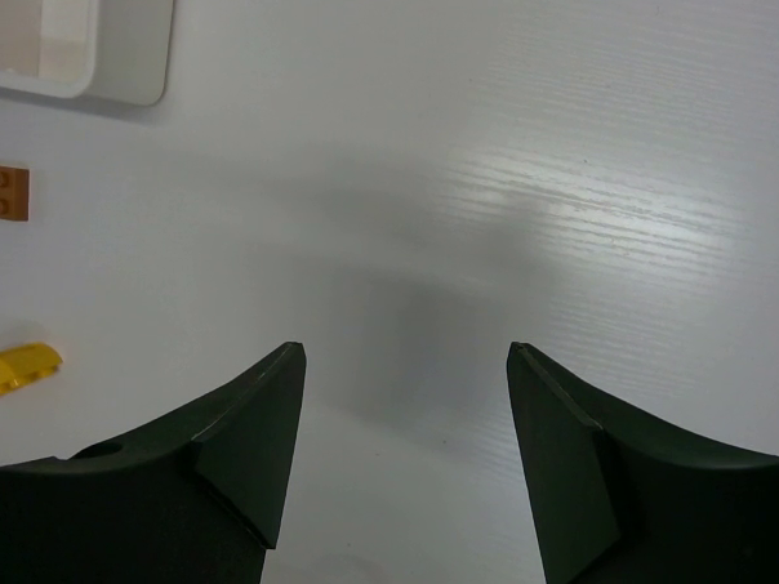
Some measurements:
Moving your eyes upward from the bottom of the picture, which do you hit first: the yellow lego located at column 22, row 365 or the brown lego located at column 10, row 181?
the yellow lego
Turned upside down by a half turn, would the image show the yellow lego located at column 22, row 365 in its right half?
yes
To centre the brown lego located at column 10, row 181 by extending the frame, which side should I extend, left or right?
left
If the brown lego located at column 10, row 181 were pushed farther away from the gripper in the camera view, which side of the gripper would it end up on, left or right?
left
